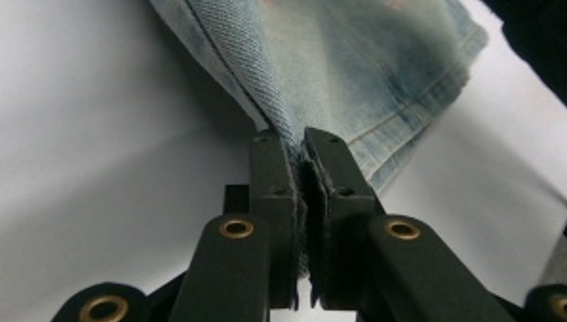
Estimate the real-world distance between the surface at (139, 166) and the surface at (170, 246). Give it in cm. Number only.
3.5

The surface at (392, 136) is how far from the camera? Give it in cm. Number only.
25.4

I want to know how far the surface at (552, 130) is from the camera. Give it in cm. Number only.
41.7

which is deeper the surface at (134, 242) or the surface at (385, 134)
surface at (385, 134)

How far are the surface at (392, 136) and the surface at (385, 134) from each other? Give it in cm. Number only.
0.7

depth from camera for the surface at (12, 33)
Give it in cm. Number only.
15.7

